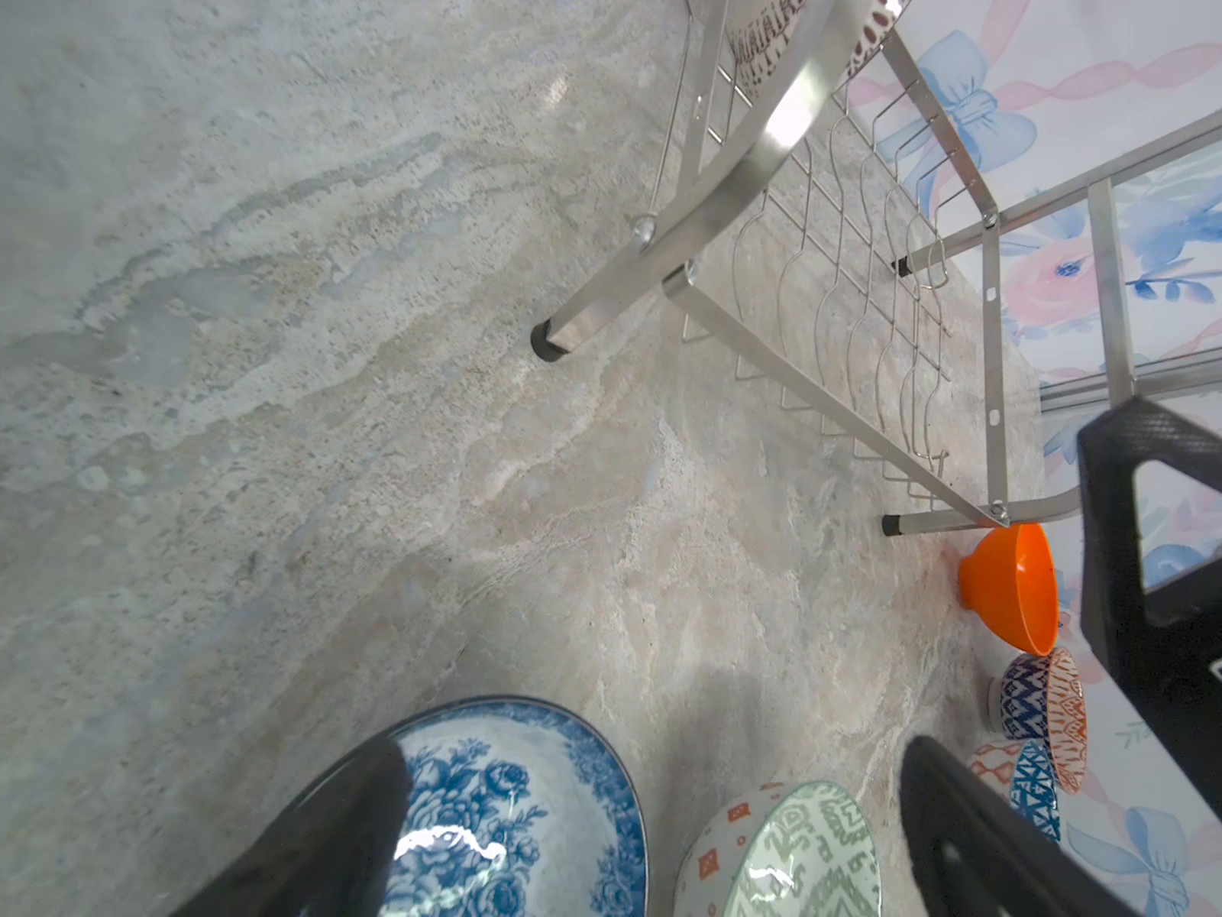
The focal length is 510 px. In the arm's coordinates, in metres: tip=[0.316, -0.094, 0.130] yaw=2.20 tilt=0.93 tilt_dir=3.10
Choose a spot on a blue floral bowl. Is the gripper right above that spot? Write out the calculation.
Blue floral bowl: pixel (525, 829)
Spot straight below the gripper: (505, 697)
Gap right in the image ≈ 0.029 m
Gap up in the image ≈ -0.051 m
Image right, in the arm's axes = (cos(yaw), sin(yaw)) = (cos(2.20), sin(2.20)) = (-0.589, 0.808)
Image up, in the arm's axes = (-sin(yaw), cos(yaw)) = (-0.808, -0.589)
Move = gap right * image right + gap up * image up = 0.029 * (-0.589, 0.808) + (-0.051) * (-0.808, -0.589) = (0.024, 0.053) m
Goal = tip + move = (0.316, -0.094) + (0.024, 0.053) = (0.340, -0.041) m
Distance to move = sqrt(0.024^2 + 0.053^2) = 0.058 m
Lined up (within 0.02 m)? 0.058 >= 0.02, so no
